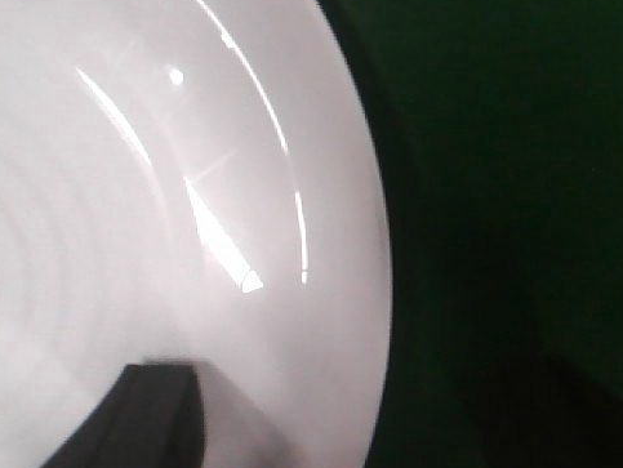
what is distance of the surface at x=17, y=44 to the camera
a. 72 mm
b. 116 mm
b
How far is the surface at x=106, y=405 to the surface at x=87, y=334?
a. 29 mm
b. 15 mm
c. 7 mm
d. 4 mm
a
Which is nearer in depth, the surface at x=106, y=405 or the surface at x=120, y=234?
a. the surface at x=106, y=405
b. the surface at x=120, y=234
a
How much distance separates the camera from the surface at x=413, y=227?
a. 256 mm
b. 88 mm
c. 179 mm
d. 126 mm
d
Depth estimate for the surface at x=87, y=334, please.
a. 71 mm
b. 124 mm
b
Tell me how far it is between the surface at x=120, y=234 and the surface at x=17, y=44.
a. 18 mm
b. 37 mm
b
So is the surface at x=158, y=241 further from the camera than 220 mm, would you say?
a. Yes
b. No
b
